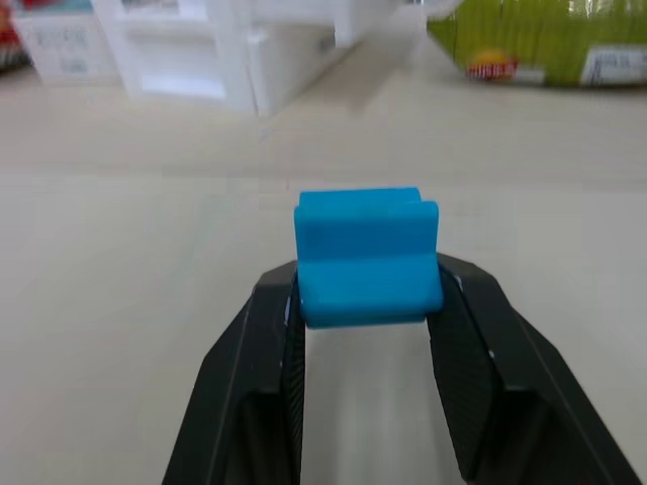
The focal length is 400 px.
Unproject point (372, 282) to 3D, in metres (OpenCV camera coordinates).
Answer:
(0.010, 0.009, 0.080)

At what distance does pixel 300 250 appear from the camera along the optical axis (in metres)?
0.083

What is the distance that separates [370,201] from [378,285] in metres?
0.018

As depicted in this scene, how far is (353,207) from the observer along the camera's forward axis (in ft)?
0.272

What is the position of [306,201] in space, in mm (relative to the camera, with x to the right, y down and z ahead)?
(-4, -8, 86)

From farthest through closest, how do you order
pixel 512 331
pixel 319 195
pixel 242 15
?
pixel 242 15 → pixel 319 195 → pixel 512 331

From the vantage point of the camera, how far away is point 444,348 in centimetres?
7.7

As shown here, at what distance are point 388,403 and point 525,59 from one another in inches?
11.64

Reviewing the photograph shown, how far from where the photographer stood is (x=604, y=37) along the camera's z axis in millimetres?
274

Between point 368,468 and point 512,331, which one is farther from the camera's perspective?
point 368,468

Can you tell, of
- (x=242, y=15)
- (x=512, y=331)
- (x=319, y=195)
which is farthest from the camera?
(x=242, y=15)

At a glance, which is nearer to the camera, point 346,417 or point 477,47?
point 346,417

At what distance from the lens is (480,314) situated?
66 millimetres

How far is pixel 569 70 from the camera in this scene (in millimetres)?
292

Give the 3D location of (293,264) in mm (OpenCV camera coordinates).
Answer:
(-7, 5, 87)

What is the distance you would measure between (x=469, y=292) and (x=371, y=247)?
0.021m

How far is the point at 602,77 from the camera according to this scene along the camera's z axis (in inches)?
11.32

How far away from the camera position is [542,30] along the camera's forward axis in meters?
0.284

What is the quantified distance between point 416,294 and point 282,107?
0.258m

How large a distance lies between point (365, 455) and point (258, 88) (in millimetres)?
255

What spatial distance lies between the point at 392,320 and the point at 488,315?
20 mm

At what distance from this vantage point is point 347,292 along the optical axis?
0.079m
